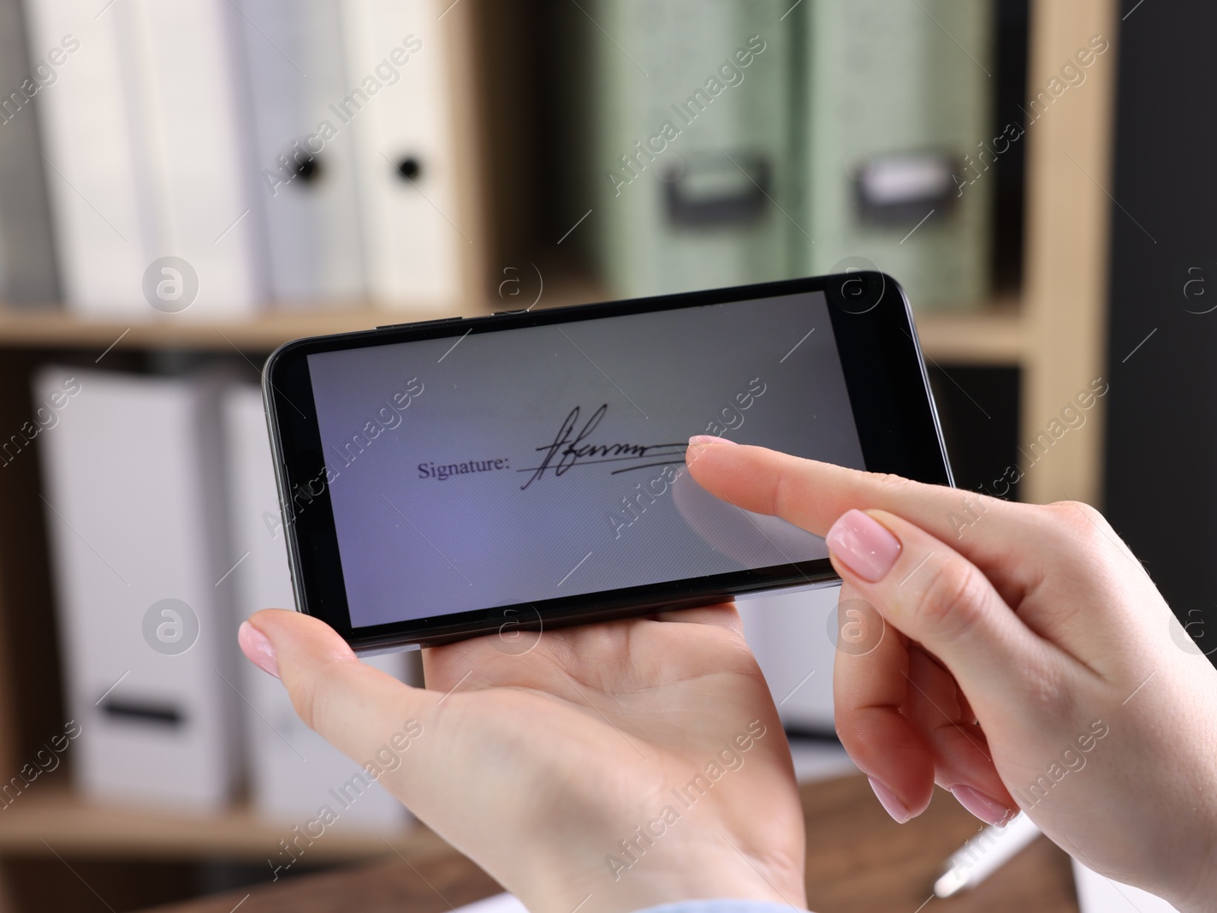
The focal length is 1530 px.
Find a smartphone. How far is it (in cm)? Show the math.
Location: (581, 452)
Endpoints: (285, 512), (926, 381)
Size in pixels = √((926 − 285)² + (512 − 381)²) = 654 px
Physical size ≈ 15.8 cm
Depth = focal length × physical size ÷ size in pixels = 1530 × 15.8 ÷ 654 = 37.0 cm
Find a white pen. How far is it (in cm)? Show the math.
Location: (985, 855)
Endpoints: (935, 892), (1030, 821)
Size in pixels = √((1030 − 935)² + (892 − 821)²) = 119 px
Physical size ≈ 3.3 cm
Depth = focal length × physical size ÷ size in pixels = 1530 × 3.3 ÷ 119 = 42.4 cm
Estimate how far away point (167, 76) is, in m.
0.49
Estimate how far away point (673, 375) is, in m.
0.37
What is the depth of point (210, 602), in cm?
55.1
